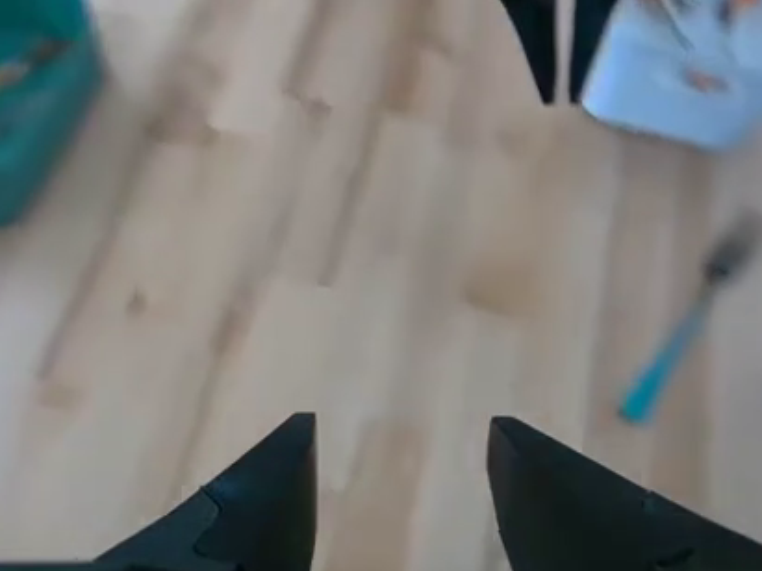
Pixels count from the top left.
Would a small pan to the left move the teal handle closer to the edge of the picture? Yes
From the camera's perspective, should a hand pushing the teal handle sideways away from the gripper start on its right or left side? Left
